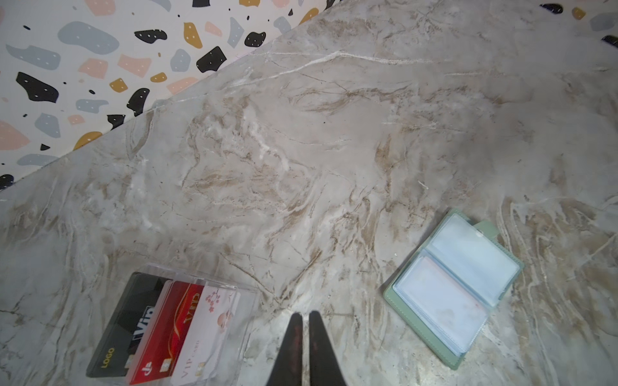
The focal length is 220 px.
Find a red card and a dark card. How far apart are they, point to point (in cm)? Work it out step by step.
Red card: at (157, 355), depth ≈ 21.0 cm
Dark card: at (127, 325), depth ≈ 21.2 cm
Offset in the image plane ≈ 4.1 cm
Depth offset = 21.2 − 21.0 = 0.2 cm
Distance = √(offset in the image plane² + depth offset²) = √(4.1² + 0.2²) = 4.1 cm
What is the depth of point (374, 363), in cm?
25.0
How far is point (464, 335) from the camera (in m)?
0.25
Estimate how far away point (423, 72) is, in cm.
39.9
